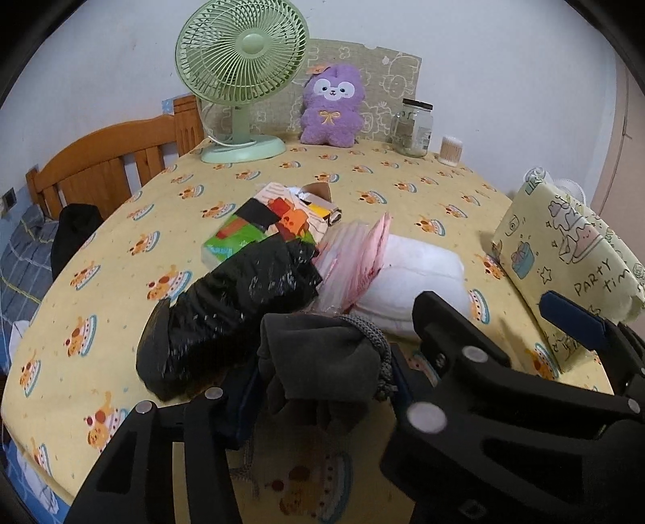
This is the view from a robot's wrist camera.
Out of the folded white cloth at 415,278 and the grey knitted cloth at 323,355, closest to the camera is the grey knitted cloth.
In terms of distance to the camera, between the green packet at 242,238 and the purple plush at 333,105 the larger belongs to the purple plush.
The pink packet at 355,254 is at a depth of 160 mm.
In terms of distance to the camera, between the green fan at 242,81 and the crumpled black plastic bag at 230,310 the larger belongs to the green fan.
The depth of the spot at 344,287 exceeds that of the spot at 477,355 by 86 mm.
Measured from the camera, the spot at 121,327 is 129 mm away.
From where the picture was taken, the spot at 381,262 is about 153 mm away.
